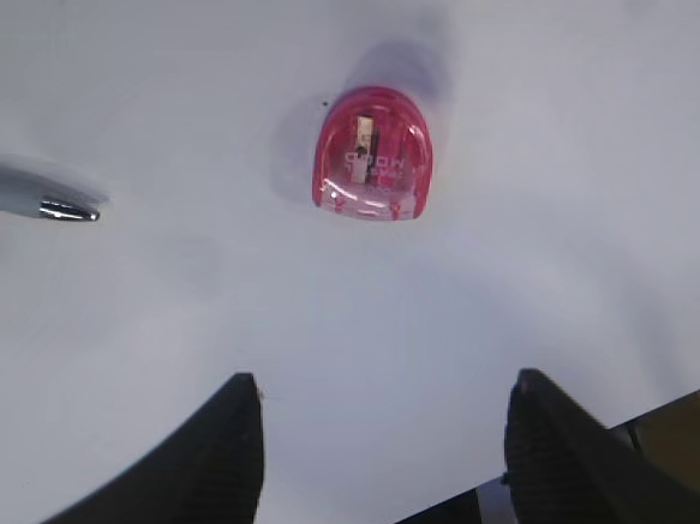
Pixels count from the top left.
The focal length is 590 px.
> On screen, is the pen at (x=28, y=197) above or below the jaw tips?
above
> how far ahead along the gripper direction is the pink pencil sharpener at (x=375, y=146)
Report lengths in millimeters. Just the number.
76
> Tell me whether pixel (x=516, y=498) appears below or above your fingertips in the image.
below
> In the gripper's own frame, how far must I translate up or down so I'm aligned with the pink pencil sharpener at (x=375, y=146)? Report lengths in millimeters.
up by 32
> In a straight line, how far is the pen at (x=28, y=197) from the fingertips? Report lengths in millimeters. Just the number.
142
